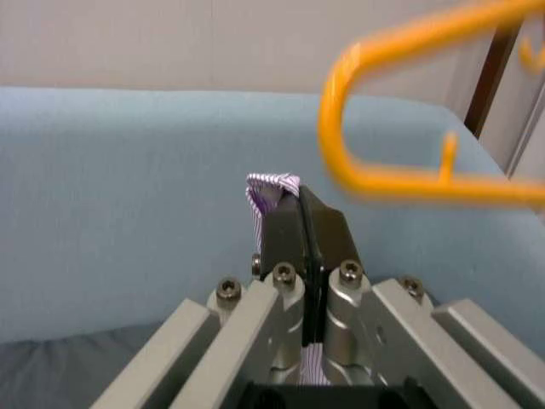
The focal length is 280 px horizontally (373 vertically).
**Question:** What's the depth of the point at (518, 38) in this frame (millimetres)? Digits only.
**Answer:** 849

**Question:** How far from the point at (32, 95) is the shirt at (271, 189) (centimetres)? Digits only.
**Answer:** 56.0

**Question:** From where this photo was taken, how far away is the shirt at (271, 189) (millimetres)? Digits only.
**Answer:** 144

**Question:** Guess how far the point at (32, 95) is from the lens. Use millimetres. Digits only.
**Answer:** 489

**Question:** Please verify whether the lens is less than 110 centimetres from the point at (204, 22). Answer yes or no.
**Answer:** Yes

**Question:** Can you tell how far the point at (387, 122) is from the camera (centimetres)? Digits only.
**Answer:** 67.5

